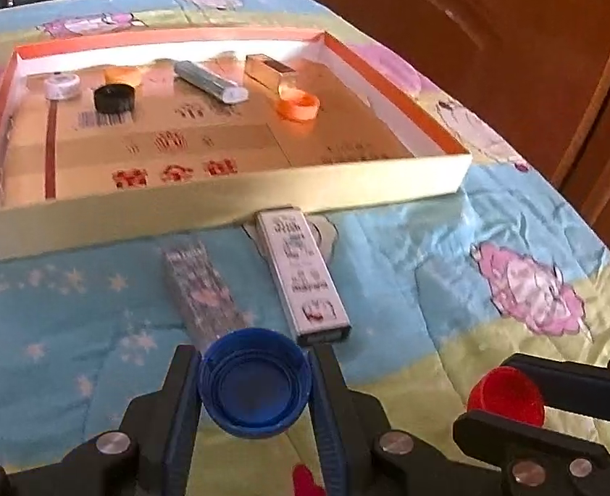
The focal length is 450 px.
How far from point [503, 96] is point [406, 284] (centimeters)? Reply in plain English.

Straight-line distance, point [406, 284] to point [503, 96]: 57.9cm.

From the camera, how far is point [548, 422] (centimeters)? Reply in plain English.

Measured from the camera, point [548, 422] is 18.1cm away.

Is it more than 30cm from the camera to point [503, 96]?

Yes.

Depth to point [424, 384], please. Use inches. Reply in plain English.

Point [424, 384] lies at roughly 7.4in from the camera.

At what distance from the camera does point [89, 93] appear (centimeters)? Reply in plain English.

The z-distance from the camera to point [89, 93] is 30.0cm.

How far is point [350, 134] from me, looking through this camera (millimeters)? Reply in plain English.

From the viewpoint of this photo, point [350, 134] is 324mm away.

